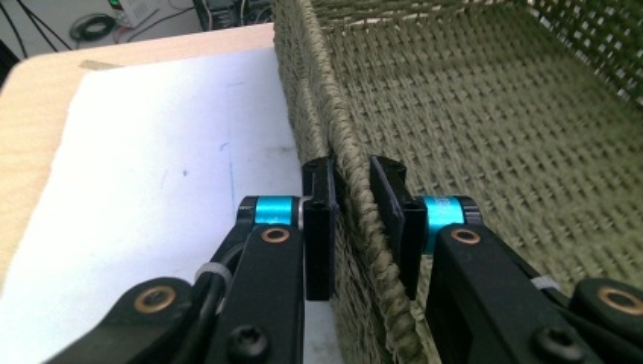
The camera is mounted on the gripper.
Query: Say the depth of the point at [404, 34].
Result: about 30.4cm
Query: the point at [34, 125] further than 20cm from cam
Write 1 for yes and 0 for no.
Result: 1
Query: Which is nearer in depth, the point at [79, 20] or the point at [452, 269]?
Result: the point at [452, 269]
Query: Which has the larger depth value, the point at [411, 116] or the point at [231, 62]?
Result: the point at [231, 62]
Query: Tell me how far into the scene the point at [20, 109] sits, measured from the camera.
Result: about 30.0cm
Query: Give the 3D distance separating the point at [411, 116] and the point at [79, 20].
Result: about 196.6cm
